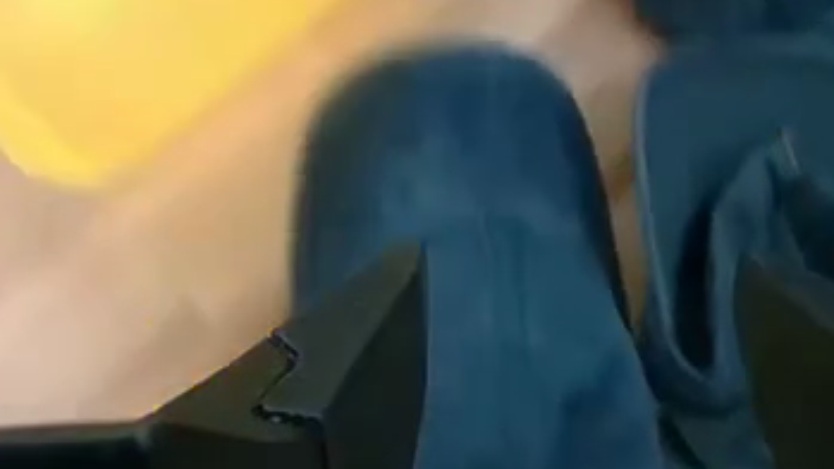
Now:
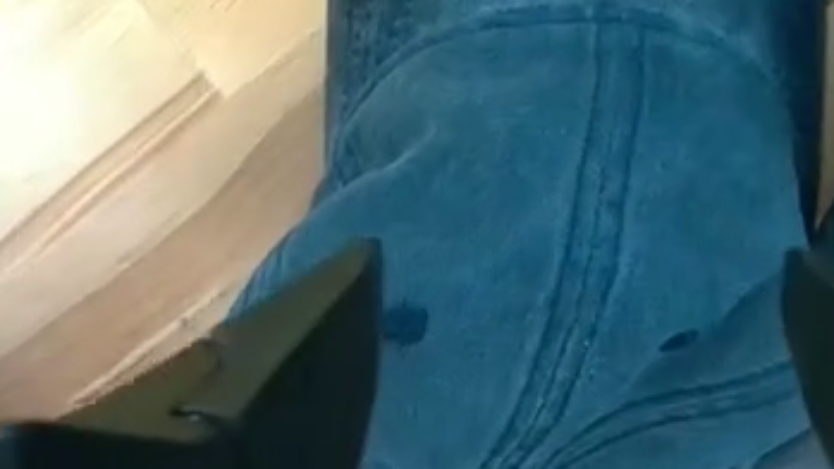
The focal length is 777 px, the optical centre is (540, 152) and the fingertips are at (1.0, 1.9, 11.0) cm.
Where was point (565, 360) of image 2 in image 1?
[516, 414]
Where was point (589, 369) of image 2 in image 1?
[532, 419]
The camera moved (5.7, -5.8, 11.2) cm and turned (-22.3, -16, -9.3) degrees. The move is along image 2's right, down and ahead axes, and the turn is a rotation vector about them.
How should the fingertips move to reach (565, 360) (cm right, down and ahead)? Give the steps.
Same point in image 1: (516, 414)
Lens distortion: small
With the camera's turn undone = (516, 414) rotated by (22.3, 16, 9.3) degrees = (717, 115)
Shift in y = 115 − 360 = -245 px
Pixels from centre = 115 − 152 = -37 px
Depth = (focal length × move down − pixels from centre × move ahead) ÷ shift = (777 × (-5.8) − (-37) × 11.2) ÷ (-245) = (-4506.6 − (-414.4)) ÷ (-245) = -4092.2 ÷ (-245) = 16.7 cm
Right of the camera = (x − centre x) × depth ÷ focal length = (565 − 540) × 16.7 ÷ 777 = 0.5 cm
Down from the camera = (y − centre y) × depth ÷ focal length = (360 − 152) × 16.7 ÷ 777 = 4.5 cm
From the fingertips = (right, down, depth) − fingertips = (0.5, 4.5, 16.7) − (1.0, 1.9, 11.0) = (-0.5, 2.6, 5.7) cm
Between the fingers? no
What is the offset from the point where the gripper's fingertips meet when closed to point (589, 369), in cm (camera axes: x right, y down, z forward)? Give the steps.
Same point in image 1: (532, 419)
Lens distortion: small
With the camera's turn undone = (532, 419) rotated by (22.3, 16, 9.3) degrees = (732, 122)
Shift in y = 122 − 369 = -247 px
Pixels from centre = 122 − 152 = -30 px
Depth = (focal length × move down − pixels from centre × move ahead) ÷ shift = (777 × (-5.8) − (-30) × 11.2) ÷ (-247) = (-4506.6 − (-336)) ÷ (-247) = -4170.6 ÷ (-247) = 16.9 cm
Right of the camera = (x − centre x) × depth ÷ focal length = (589 − 540) × 16.9 ÷ 777 = 1.1 cm
Down from the camera = (y − centre y) × depth ÷ focal length = (369 − 152) × 16.9 ÷ 777 = 4.7 cm
From the fingertips = (right, down, depth) − fingertips = (1.1, 4.7, 16.9) − (1.0, 1.9, 11.0) = (0.1, 2.8, 5.9) cm
Between the fingers? no
